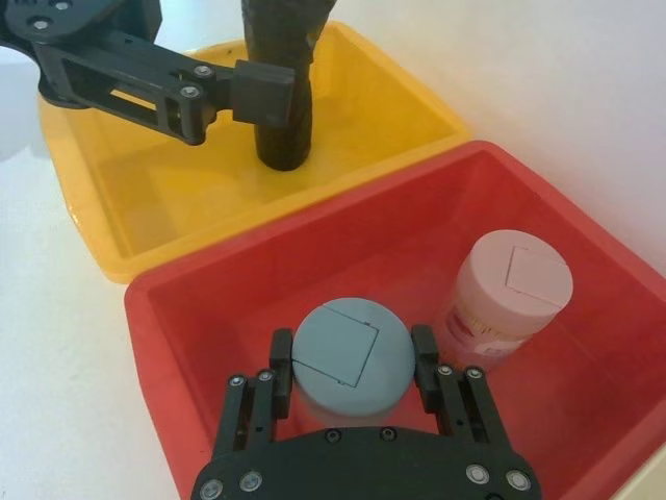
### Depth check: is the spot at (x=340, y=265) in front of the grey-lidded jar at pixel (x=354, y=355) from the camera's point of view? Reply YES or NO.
NO

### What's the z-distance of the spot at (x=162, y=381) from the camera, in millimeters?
165

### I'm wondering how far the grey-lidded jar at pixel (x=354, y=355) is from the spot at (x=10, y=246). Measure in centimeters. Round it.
26

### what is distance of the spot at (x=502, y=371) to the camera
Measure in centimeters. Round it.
25

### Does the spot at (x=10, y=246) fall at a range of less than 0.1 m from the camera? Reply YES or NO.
NO

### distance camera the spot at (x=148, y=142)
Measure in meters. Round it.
0.34

